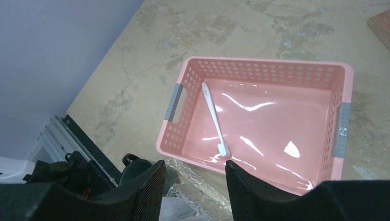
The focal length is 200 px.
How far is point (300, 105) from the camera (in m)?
0.38
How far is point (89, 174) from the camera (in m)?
0.52
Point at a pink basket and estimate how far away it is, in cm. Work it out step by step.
Pixel: (266, 62)
Edge pixels: (166, 109), (347, 132)
Apparent size = sqrt((347 - 166)^2 + (132 - 109)^2) = 182 px
Actual size ≈ 29.8 cm
Depth = focal length * actual size / apparent size = 200 * 29.8 / 182 = 32.7 cm
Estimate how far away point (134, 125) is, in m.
0.54
